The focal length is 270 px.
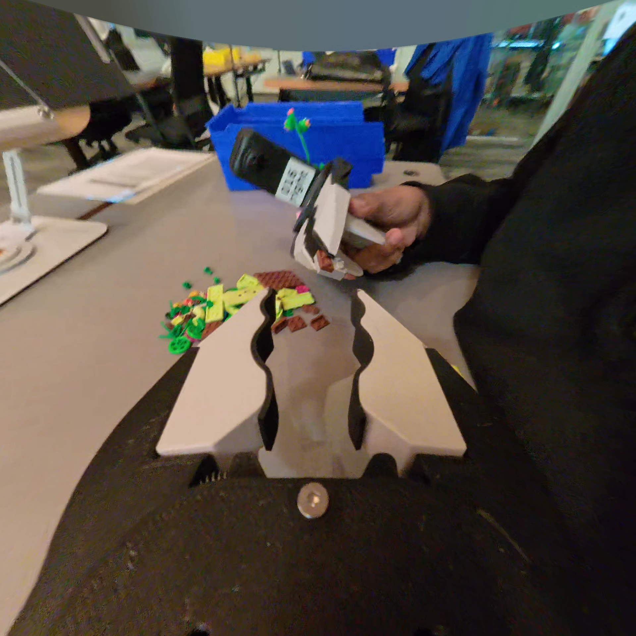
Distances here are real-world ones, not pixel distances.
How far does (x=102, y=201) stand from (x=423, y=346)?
0.592 metres

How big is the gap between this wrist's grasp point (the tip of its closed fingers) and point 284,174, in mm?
174

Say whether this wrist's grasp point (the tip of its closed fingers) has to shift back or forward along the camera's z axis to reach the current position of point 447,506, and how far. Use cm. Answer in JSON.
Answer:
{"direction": "back", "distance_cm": 10.3}

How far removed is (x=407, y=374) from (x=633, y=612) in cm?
14.0

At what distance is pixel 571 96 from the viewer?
2778 millimetres

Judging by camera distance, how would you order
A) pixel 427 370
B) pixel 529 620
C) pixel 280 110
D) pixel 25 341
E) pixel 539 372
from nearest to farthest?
1. pixel 529 620
2. pixel 427 370
3. pixel 539 372
4. pixel 25 341
5. pixel 280 110

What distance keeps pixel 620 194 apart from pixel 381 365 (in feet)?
0.647

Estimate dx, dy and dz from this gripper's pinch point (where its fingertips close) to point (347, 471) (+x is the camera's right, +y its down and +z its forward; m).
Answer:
(0.019, 0.114, 0.020)

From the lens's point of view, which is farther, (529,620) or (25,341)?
(25,341)

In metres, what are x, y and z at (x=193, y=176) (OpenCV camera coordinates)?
(-0.256, -0.292, 0.550)

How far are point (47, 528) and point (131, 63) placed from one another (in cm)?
438.9

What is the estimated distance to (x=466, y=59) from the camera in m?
1.649

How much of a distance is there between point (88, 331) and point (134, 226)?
8.52 inches

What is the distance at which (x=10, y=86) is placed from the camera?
0.262m

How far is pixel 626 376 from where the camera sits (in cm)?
13.9

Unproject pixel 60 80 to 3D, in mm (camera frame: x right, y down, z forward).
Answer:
(-285, -263, 295)

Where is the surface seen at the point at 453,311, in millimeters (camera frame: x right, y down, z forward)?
(140, -6, 276)

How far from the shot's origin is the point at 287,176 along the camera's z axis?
0.268 metres

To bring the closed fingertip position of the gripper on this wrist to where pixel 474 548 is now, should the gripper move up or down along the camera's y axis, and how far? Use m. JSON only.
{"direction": "down", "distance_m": 0.053}

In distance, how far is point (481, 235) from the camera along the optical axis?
30.7cm

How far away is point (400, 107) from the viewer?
190.7 centimetres

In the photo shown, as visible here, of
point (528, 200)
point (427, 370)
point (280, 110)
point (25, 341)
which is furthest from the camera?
point (280, 110)

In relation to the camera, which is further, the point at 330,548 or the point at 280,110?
the point at 280,110

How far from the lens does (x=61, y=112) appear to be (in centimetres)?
29.8

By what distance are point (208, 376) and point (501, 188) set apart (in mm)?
366

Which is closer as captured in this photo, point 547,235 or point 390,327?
point 390,327

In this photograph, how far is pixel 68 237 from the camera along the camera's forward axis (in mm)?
372
